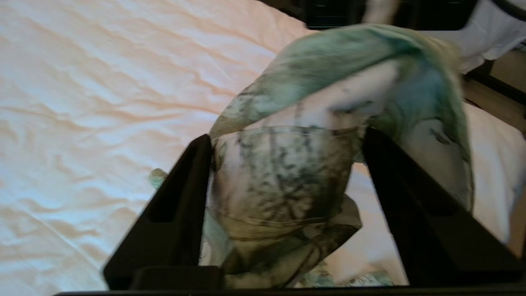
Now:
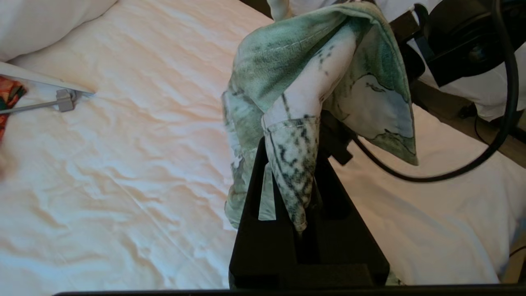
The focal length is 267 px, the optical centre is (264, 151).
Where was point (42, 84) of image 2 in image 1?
out of view
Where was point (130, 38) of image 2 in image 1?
[33, 22]
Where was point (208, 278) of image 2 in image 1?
out of view
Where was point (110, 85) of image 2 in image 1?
[14, 89]
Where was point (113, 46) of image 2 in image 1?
[10, 35]
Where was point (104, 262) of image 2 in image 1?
out of view
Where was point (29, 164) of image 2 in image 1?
out of view
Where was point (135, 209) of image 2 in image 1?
[65, 249]
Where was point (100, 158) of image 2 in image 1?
[10, 189]
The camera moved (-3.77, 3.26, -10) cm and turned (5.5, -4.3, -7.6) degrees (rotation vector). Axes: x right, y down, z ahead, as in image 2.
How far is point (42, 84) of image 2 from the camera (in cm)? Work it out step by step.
In image 1: out of view, so can't triangulate
Depth ≈ 60.1 cm
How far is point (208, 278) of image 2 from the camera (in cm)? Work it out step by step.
In image 1: out of view, so can't triangulate
Depth ≈ 41.7 cm
